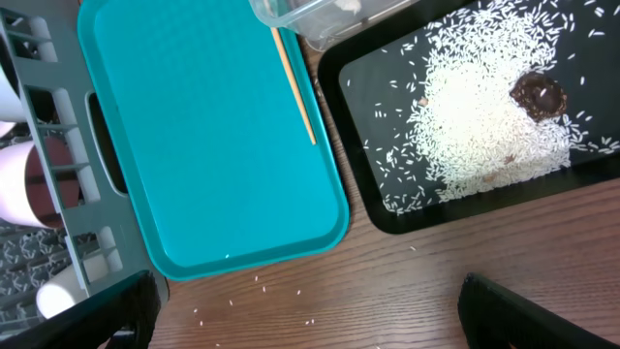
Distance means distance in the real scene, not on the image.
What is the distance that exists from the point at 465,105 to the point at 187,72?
0.325 meters

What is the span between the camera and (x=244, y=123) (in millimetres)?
378

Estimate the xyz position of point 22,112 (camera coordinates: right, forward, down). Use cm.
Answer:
(-34.6, 37.9, -7.3)

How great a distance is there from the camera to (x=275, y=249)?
385mm

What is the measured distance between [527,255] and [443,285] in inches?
3.24

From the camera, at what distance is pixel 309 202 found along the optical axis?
0.361 meters

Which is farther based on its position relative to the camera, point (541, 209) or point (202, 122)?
point (202, 122)

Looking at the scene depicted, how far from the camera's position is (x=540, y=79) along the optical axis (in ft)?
0.853

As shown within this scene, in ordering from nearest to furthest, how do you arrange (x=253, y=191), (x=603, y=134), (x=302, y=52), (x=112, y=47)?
1. (x=603, y=134)
2. (x=302, y=52)
3. (x=253, y=191)
4. (x=112, y=47)

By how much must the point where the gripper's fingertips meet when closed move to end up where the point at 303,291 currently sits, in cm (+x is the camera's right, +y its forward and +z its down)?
(-0.4, 28.7, 10.8)

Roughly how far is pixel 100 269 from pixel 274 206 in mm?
232

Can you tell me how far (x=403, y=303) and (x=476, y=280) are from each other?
28.2 cm

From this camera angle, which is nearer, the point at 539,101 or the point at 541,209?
the point at 539,101

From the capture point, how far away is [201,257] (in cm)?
42.9

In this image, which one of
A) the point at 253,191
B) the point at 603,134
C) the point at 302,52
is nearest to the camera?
the point at 603,134

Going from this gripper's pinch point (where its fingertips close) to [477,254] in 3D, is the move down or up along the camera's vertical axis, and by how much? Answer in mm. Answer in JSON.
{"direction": "down", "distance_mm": 45}

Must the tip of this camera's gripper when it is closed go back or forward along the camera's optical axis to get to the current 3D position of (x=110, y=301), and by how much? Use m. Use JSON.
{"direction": "back", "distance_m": 0.022}

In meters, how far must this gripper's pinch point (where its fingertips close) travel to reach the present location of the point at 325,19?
0.248

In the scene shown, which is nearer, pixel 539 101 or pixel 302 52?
pixel 539 101

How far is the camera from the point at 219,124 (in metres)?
0.391

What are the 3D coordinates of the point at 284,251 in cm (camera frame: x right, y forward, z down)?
(-2.7, 37.6, 9.3)

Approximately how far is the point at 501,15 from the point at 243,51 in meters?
0.262

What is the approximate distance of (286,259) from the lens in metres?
0.370

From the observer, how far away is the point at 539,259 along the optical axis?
28.8cm

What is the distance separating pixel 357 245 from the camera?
0.349 meters

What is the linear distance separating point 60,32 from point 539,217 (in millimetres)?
601

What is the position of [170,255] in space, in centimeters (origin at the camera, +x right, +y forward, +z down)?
(-19.6, 44.8, 11.8)
